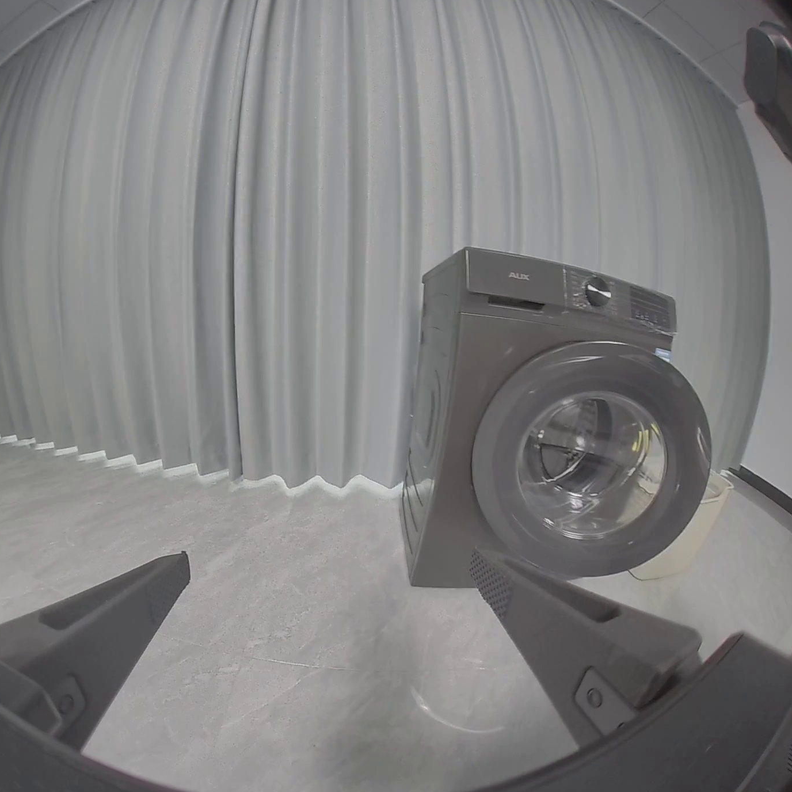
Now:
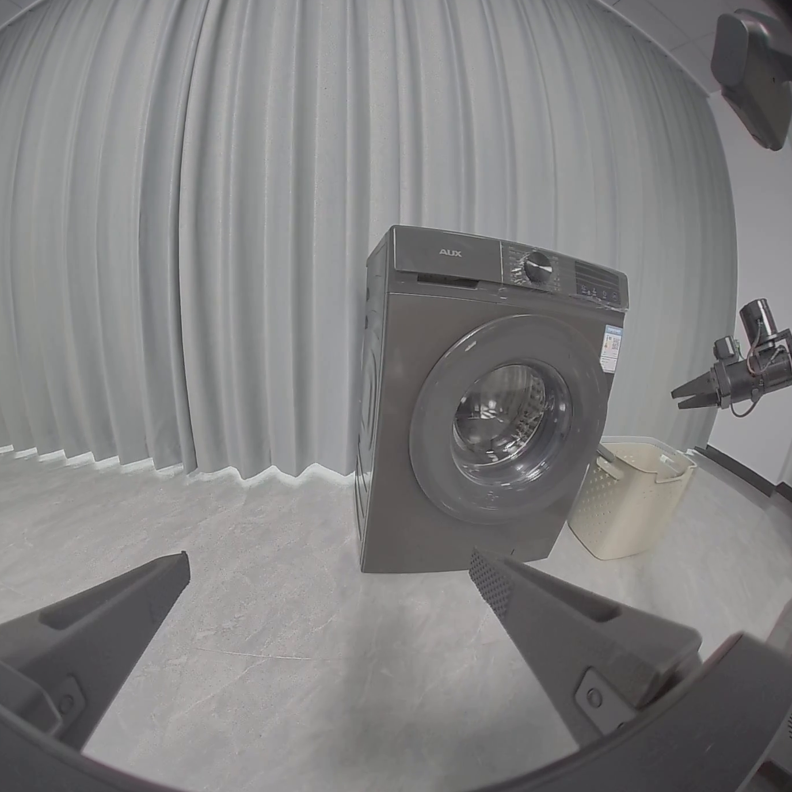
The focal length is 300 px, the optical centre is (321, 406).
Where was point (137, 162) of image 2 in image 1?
[190, 170]
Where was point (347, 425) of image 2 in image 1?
[395, 438]
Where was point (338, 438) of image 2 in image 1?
[385, 451]
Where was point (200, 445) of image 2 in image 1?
[246, 452]
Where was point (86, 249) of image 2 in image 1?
[137, 255]
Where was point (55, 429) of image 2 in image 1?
[97, 430]
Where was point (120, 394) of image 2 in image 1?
[168, 399]
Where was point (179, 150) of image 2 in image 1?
[234, 160]
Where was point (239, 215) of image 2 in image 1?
[295, 227]
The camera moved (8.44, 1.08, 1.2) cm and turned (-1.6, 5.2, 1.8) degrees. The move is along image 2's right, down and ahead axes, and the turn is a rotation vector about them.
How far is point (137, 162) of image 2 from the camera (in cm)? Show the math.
Match in image 1: (190, 170)
Lens distortion: too large to triangulate
Depth ≈ 80.0 cm
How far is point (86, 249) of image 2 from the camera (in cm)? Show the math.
Match in image 1: (137, 255)
Lens distortion: too large to triangulate
Depth ≈ 91.8 cm
